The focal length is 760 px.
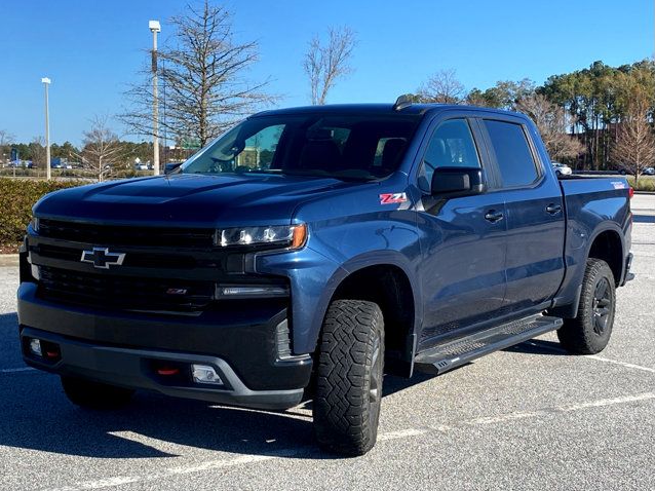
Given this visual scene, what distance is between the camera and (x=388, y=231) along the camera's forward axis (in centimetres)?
414

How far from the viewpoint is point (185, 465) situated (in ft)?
12.9

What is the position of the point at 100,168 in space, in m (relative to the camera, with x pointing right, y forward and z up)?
(-8.08, 27.03, 2.72)

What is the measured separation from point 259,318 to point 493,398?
2384 mm

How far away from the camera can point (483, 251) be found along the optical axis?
4.93 m

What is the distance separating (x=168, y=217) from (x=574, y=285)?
149 inches

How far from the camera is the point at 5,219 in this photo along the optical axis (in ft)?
41.0

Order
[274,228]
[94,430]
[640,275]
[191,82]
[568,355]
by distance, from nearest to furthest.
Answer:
1. [274,228]
2. [94,430]
3. [568,355]
4. [640,275]
5. [191,82]

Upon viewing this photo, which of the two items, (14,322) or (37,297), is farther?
(14,322)

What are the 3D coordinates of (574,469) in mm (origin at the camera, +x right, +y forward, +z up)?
(1283, 3951, -1166)

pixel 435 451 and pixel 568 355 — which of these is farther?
pixel 568 355

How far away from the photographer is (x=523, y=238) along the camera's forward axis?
538 centimetres

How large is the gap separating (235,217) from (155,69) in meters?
14.2

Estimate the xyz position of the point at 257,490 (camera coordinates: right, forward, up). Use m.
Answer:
(-0.33, 3.62, -1.17)

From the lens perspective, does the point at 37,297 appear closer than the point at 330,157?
Yes

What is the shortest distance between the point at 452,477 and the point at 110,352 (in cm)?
180

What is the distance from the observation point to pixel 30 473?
3.79 meters

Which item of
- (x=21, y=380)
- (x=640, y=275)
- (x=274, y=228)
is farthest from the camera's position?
(x=640, y=275)

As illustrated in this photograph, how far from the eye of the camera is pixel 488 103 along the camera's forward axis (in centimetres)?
4166

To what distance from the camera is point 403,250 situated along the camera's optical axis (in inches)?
166

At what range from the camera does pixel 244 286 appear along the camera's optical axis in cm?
357

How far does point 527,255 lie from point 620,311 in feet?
12.7

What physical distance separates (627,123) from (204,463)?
189 feet
